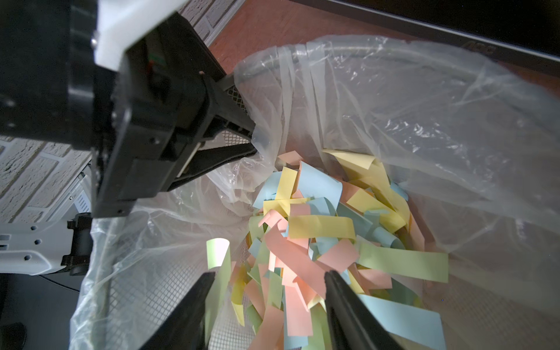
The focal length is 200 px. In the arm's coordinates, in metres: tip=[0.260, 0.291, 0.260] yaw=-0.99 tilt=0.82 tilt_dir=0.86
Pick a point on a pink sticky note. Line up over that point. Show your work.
Pink sticky note: at (298, 315)
Going straight down, the gripper lands at: (296, 267)
Gap right in the image ≈ 0.000 m
Gap up in the image ≈ -0.031 m
Image right, in the arm's axes = (cos(yaw), sin(yaw)) = (cos(-0.99), sin(-0.99)) = (0.549, -0.836)
Image up, in the arm's axes = (-sin(yaw), cos(yaw)) = (0.836, 0.549)
Move = gap right * image right + gap up * image up = 0.000 * (0.549, -0.836) + (-0.031) * (0.836, 0.549) = (-0.026, -0.017) m
Target = tip + move = (0.260, 0.291) + (-0.026, -0.017) = (0.234, 0.274) m
Length of the move = sqrt((-0.026)^2 + (-0.017)^2) = 0.031 m
Lined up to begin with (within 0.02 m)? 0.031 >= 0.02, so no
